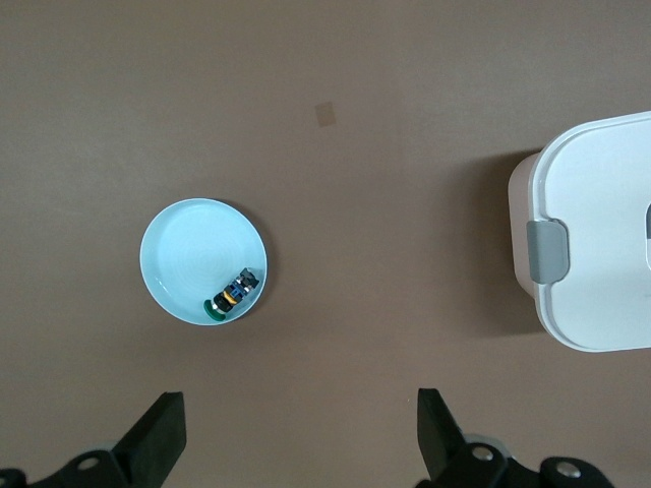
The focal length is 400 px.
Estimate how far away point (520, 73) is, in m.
0.505
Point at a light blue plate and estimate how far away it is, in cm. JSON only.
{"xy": [194, 244], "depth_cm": 57.2}
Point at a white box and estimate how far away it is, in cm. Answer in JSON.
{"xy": [595, 244], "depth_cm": 38.9}
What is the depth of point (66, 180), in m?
0.571
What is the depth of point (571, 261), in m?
0.394
